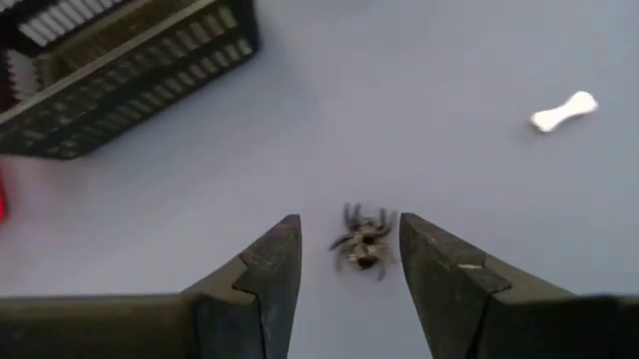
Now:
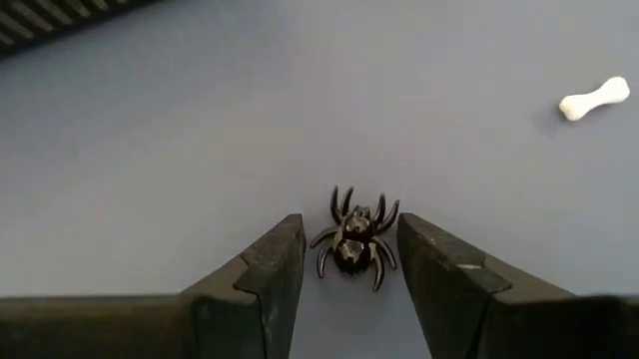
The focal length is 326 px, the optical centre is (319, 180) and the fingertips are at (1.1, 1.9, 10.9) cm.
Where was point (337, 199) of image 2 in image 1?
[349, 213]
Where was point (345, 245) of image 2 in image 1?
[355, 248]
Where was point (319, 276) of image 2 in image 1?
[335, 272]
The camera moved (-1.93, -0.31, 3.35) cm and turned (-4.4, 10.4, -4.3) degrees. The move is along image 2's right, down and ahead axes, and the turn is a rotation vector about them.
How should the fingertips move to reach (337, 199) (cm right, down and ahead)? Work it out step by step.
Match in image 1: (349, 213)
Lens distortion: small
Without the rotation = (349, 213) rotated by (4.4, -10.4, 4.3) degrees = (288, 188)
Parallax in x = 288 - 337 = -49 px
Pixels from centre = 288 - 319 = -31 px
Depth = (focal length * move right - pixels from centre * move ahead) / parallax = (326 * (-1.93) - (-31) * 3.35) / (-49) = (-629.18 - (-103.85)) / (-49) = -525.33 / (-49) = 10.7 cm
Right of the camera = (x - centre x) * depth / focal length = (337 - 319) * 10.7 / 326 = 0.6 cm
Down from the camera = (y - centre y) * depth / focal length = (199 - 180) * 10.7 / 326 = 0.6 cm
From the fingertips = (right, down, depth) - fingertips = (0.6, 0.6, 10.7) - (1.1, 1.9, 10.9) = (-0.5, -1.3, -0.2) cm
Would the fingertips close on that exact spot? maybe
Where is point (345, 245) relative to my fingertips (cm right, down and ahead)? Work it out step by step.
Match in image 1: (355, 248)
Lens distortion: small
Without the rotation = (355, 248) rotated by (4.4, -10.4, 4.3) degrees = (291, 222)
Parallax in x = 291 - 345 = -54 px
Pixels from centre = 291 - 319 = -28 px
Depth = (focal length * move right - pixels from centre * move ahead) / parallax = (326 * (-1.93) - (-28) * 3.35) / (-54) = (-629.18 - (-93.8)) / (-54) = -535.38 / (-54) = 9.9 cm
Right of the camera = (x - centre x) * depth / focal length = (345 - 319) * 9.9 / 326 = 0.8 cm
Down from the camera = (y - centre y) * depth / focal length = (245 - 180) * 9.9 / 326 = 2.0 cm
From the fingertips = (right, down, depth) - fingertips = (0.8, 2.0, 9.9) - (1.1, 1.9, 10.9) = (-0.3, 0.1, -1.0) cm
Would the fingertips close on that exact spot? yes
